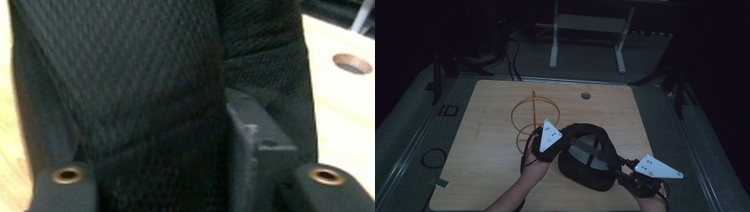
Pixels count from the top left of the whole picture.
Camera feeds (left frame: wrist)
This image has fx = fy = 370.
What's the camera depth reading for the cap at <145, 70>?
3.3 inches
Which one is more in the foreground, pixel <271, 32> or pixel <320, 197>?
Pixel <320, 197>
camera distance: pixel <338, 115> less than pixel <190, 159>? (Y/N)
N
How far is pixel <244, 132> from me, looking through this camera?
3.2 inches
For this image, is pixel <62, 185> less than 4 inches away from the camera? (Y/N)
Y
